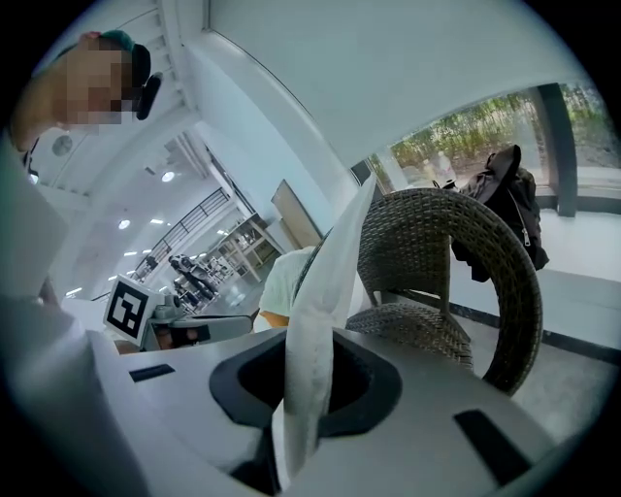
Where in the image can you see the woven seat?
(408, 325)

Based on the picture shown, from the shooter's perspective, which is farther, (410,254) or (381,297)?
(381,297)

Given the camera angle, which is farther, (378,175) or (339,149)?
(378,175)

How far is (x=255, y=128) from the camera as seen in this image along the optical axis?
2.477ft

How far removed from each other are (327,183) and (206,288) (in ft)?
14.101

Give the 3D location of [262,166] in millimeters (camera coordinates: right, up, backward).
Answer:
(-412, 747, -1133)

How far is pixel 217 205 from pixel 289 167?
6.347m

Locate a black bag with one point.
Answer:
[505,209]

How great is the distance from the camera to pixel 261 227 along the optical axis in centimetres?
191.0

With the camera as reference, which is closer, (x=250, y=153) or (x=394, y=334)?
(x=394, y=334)

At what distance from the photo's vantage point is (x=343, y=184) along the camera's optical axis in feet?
2.569

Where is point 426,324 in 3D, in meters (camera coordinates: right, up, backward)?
(0.324, -0.201, -0.318)

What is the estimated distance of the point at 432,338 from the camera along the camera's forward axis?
279mm

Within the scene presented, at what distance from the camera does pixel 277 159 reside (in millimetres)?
861

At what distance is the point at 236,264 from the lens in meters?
3.324

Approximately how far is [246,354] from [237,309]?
6.731ft

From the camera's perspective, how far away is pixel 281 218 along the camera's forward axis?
5.861 feet

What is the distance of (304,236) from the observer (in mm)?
1487

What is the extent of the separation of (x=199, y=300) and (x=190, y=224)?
350.3 cm
